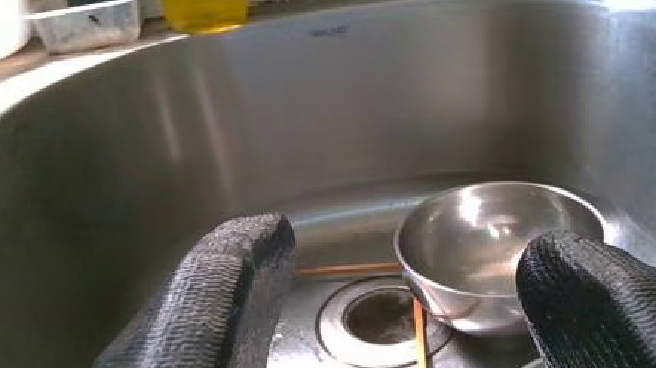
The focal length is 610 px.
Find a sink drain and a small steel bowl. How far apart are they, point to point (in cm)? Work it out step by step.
Sink drain: at (367, 322), depth ≈ 48.0 cm
Small steel bowl: at (462, 241), depth ≈ 47.6 cm
Gap across the image ≈ 9.9 cm
Depth gap = 48.0 - 47.6 = 0.4 cm
Straight-line distance = √(gap across the image² + depth gap²) = √(9.9² + 0.4²) = 9.9 cm
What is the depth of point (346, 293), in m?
0.510
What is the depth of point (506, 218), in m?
0.481
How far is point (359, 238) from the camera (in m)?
0.556
